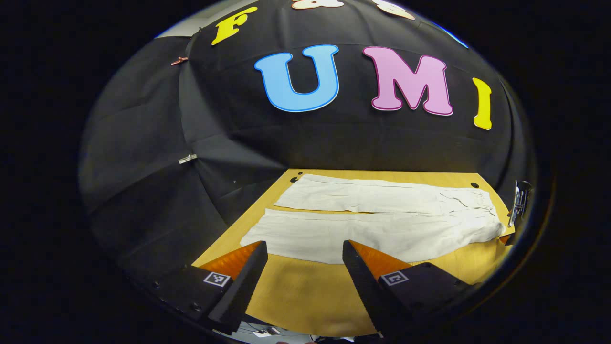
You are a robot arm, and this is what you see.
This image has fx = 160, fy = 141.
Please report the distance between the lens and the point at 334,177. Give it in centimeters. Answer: ~65.5 cm.
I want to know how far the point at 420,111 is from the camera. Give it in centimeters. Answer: ~39.2 cm.
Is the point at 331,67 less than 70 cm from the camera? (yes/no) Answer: Yes.
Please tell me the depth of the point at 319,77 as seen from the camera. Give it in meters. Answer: ~0.434 m.
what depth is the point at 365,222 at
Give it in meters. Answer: ~0.404 m.
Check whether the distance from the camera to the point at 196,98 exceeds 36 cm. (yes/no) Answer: Yes.
